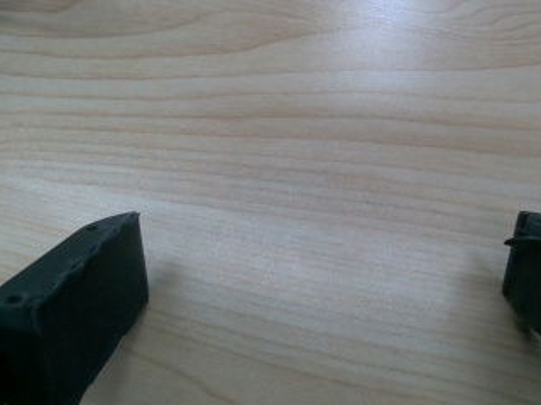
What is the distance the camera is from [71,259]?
0.067 meters

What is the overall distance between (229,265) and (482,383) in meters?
0.068

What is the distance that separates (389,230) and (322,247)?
0.020 m

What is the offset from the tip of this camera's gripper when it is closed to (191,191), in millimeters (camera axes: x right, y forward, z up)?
(-39, 0, 10)

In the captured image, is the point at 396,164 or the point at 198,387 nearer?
the point at 198,387

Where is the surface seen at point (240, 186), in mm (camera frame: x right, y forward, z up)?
(-9, 112, 5)

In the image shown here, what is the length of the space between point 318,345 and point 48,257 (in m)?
0.061

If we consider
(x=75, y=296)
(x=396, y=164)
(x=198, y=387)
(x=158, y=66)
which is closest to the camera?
(x=75, y=296)

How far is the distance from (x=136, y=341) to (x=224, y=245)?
0.032 m

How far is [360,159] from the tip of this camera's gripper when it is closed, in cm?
2.4

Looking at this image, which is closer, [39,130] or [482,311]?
[482,311]

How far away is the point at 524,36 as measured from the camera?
13.4cm

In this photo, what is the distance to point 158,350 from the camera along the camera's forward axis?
92 millimetres

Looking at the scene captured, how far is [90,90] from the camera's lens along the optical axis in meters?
0.133

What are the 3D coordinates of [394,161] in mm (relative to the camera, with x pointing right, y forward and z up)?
(39, 112, 13)

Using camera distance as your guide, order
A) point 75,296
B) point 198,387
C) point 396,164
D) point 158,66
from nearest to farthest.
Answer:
1. point 75,296
2. point 198,387
3. point 396,164
4. point 158,66

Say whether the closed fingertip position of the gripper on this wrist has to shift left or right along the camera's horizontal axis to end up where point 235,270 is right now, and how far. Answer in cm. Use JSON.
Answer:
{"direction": "left", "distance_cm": 2.5}

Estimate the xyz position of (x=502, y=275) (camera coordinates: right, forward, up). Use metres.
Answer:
(0.062, 0.094, -0.020)

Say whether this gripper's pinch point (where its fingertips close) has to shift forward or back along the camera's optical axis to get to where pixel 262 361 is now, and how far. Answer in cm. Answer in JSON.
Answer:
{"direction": "back", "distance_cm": 2.3}

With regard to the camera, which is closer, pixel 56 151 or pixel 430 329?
pixel 430 329

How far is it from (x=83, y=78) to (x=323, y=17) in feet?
0.306

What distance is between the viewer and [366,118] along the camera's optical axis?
0.395 feet

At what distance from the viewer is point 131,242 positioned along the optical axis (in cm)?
8.1

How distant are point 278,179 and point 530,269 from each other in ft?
0.223

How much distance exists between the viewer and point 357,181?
110 mm

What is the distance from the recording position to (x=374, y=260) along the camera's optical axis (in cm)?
9.8

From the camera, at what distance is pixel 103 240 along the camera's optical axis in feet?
0.238
